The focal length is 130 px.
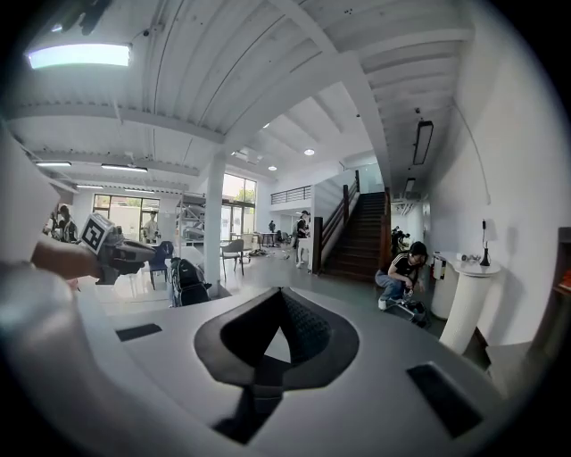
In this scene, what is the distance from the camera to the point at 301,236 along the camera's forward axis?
3.852m

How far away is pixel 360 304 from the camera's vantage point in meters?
1.607

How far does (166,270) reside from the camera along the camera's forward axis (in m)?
2.340

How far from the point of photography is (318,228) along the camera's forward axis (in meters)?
2.890

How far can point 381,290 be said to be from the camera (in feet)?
6.235
